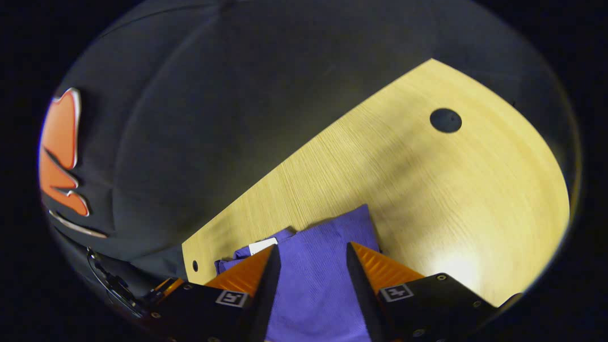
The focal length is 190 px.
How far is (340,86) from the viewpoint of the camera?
10.17 inches

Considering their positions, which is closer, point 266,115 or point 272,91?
point 272,91

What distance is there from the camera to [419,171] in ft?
0.74

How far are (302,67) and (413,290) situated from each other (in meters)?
0.26

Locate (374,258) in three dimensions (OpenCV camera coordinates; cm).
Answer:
(5.0, 7.1, 10.9)

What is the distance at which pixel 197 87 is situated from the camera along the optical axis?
0.516ft

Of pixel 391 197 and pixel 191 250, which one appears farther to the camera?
pixel 191 250

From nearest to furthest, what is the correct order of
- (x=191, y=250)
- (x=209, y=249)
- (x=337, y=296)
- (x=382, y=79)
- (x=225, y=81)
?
(x=225, y=81) → (x=337, y=296) → (x=382, y=79) → (x=209, y=249) → (x=191, y=250)

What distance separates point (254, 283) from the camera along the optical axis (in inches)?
3.37

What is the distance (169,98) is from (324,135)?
290 millimetres

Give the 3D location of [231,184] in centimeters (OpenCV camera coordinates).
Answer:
(-15.9, 3.4, 37.8)

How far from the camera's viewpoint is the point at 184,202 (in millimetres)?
345

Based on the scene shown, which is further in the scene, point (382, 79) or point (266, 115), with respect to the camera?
point (382, 79)

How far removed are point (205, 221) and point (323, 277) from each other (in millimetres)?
414

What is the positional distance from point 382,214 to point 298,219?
149 mm

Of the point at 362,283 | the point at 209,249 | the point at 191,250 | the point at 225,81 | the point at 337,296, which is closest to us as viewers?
the point at 362,283

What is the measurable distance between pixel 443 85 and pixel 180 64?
0.42m

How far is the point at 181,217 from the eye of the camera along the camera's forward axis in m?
0.40

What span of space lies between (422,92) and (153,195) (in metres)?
0.57

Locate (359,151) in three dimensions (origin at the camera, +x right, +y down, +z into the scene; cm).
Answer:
(9.6, -3.9, 30.1)

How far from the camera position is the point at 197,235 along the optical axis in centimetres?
52.1

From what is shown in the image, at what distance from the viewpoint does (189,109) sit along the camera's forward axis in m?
0.18

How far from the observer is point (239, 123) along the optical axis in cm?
24.0
